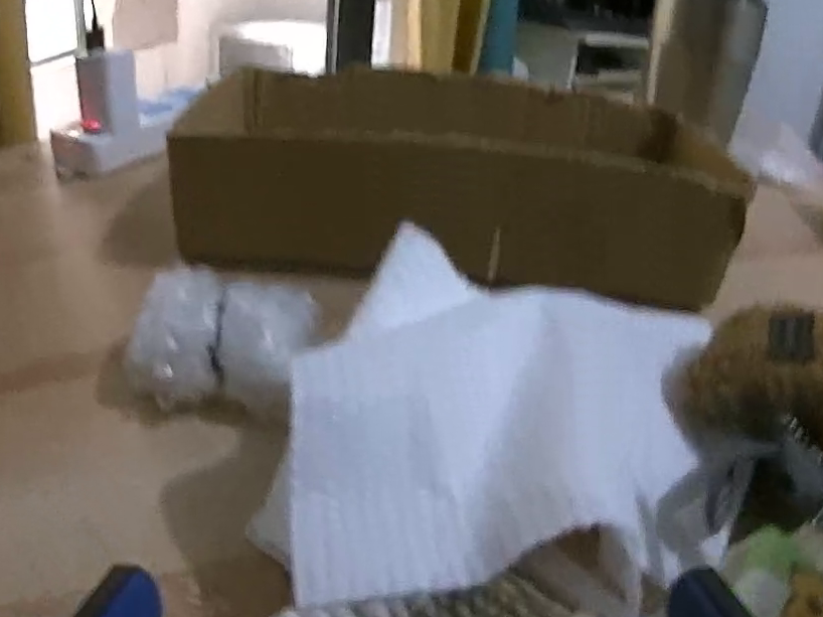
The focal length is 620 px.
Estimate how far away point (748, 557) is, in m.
0.14
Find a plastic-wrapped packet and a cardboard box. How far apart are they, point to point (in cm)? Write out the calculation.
Plastic-wrapped packet: pixel (209, 338), depth ≈ 18.9 cm
Cardboard box: pixel (533, 184), depth ≈ 23.3 cm
Offset in the image plane ≈ 13.1 cm
Depth offset = 23.3 − 18.9 = 4.4 cm
Total distance = √(offset in the image plane² + depth offset²) = √(13.1² + 4.4²) = 13.8 cm
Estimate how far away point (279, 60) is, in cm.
211.7
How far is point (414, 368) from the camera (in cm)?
15.2
